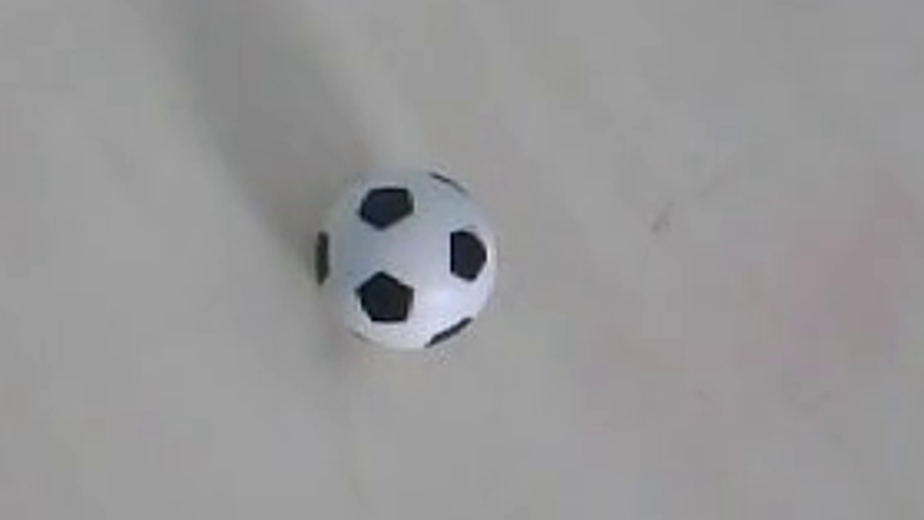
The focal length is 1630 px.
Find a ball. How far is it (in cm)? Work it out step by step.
Pixel: (405, 263)
Opposite edges: (312, 261), (498, 261)
Size in pixels = 498 - 312 = 186 px
True size ~ 3.6 cm
Depth = focal length * true size / size in pixels = 1630 * 3.6 / 186 = 31.5 cm
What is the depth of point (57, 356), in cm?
31.0
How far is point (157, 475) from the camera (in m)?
0.310
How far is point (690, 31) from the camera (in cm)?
38.3
